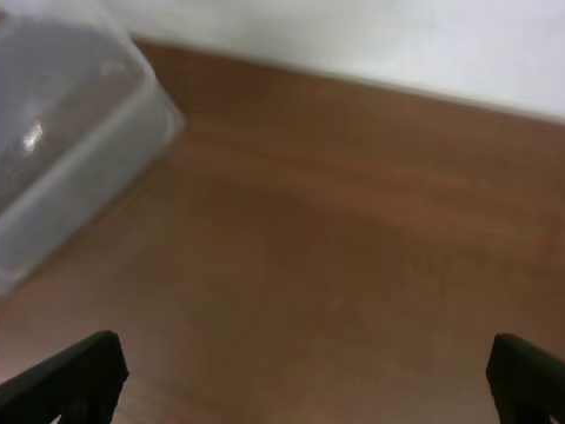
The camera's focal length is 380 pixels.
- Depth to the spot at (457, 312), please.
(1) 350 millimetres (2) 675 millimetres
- (1)
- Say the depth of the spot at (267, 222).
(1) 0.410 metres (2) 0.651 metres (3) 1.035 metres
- (1)
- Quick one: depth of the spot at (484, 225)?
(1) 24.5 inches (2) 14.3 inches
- (2)
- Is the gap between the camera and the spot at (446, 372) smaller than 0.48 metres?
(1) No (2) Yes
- (2)
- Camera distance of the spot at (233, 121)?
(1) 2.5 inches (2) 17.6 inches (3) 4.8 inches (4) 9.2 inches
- (2)
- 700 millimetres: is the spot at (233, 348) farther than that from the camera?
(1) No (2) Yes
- (1)
